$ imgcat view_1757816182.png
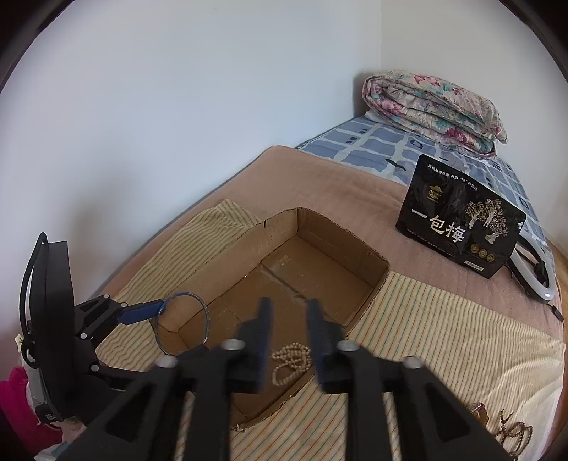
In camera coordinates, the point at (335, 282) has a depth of 29.7 centimeters.
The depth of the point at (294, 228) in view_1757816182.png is 34.4 centimeters.
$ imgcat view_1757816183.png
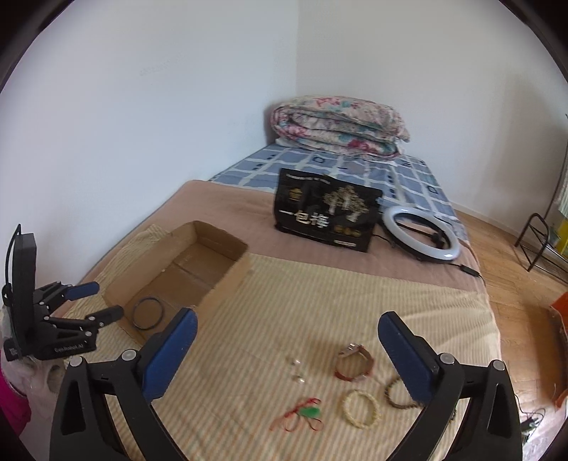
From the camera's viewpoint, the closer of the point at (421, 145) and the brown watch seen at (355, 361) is the brown watch seen at (355, 361).
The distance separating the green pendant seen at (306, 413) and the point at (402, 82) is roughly 172.9 centimeters.
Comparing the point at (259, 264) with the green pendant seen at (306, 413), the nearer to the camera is the green pendant seen at (306, 413).
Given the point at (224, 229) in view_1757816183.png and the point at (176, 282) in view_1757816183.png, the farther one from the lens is the point at (224, 229) in view_1757816183.png.
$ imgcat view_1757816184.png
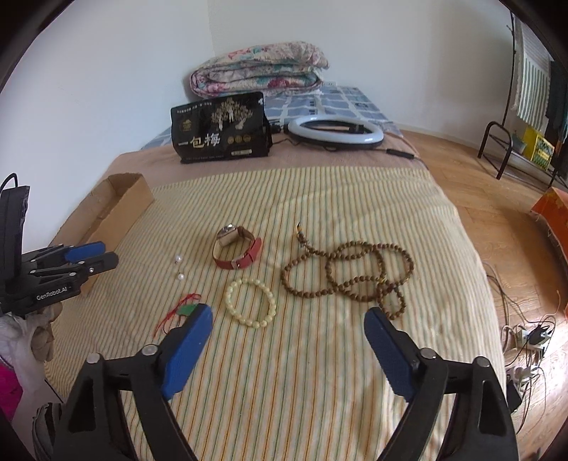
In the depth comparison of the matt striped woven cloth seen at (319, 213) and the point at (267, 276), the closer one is the point at (267, 276).
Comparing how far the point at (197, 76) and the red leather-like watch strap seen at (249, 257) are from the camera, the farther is the point at (197, 76).
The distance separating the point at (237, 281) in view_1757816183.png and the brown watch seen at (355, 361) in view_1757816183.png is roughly 24.5 centimeters.
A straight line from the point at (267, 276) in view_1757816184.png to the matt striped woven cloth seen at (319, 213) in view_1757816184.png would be 12.5 centimeters long.
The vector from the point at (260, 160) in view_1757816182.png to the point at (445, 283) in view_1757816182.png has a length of 50.9 centimeters.
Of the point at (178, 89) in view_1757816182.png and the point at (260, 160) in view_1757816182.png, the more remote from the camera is the point at (260, 160) in view_1757816182.png.
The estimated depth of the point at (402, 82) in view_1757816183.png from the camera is 100.9 centimeters.
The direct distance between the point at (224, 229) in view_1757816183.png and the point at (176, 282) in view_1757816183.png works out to 19.6 centimeters.
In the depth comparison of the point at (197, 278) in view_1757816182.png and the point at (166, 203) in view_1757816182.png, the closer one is the point at (197, 278) in view_1757816182.png.
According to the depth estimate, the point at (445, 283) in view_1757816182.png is 28.7 centimeters from the camera.
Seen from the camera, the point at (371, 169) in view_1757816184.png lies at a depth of 38.4 centimeters.
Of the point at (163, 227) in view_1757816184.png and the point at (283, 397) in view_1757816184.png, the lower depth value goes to the point at (283, 397) in view_1757816184.png.
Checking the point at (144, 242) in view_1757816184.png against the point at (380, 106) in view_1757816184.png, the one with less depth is the point at (144, 242) in view_1757816184.png.
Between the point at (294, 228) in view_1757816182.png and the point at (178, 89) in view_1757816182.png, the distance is 34.0 centimeters.
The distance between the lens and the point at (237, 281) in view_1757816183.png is 39.1 centimeters.
